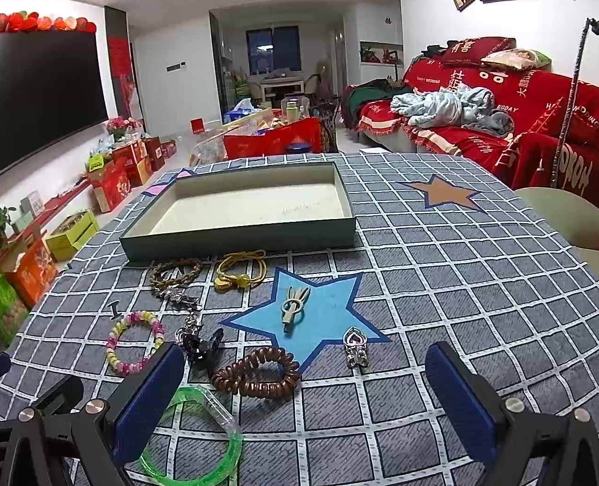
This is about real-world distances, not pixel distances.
How far are the spot at (70, 169) and the spot at (296, 408) from each other?
Answer:
Best guess: 2.86 m.
What depth would a depth sensor at the camera report for the spot at (129, 236)?
Answer:
Somewhere near 0.31 m.
What depth would a depth sensor at the camera report for the spot at (361, 105)?
Answer:
I'd estimate 2.58 m.
